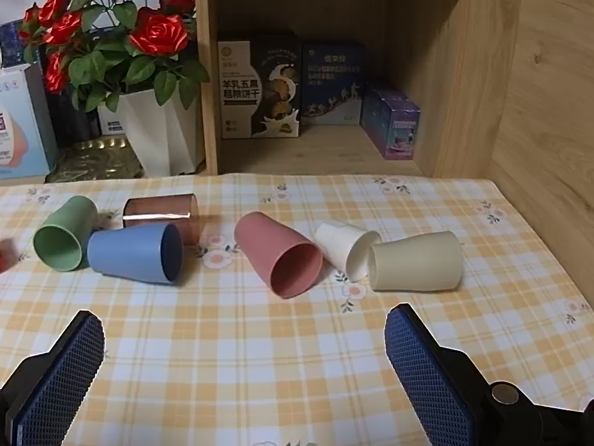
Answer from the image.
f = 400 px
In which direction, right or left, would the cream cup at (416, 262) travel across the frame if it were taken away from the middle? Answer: right
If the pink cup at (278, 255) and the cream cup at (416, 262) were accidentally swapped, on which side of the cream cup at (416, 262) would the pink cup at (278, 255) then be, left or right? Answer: right
